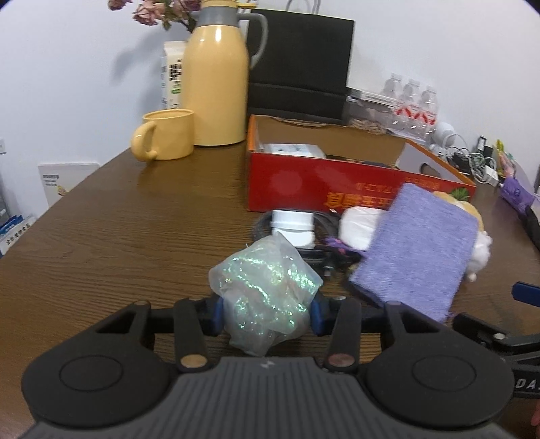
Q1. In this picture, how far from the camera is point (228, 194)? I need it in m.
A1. Approximately 0.312 m.

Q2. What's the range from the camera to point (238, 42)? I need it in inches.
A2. Approximately 15.0 in.

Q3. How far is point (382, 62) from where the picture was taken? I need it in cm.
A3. Approximately 54.7 cm.

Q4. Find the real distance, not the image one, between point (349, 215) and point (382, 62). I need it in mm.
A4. Approximately 591 mm.

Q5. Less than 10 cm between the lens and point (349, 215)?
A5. No.

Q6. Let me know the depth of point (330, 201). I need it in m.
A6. Approximately 0.272 m.

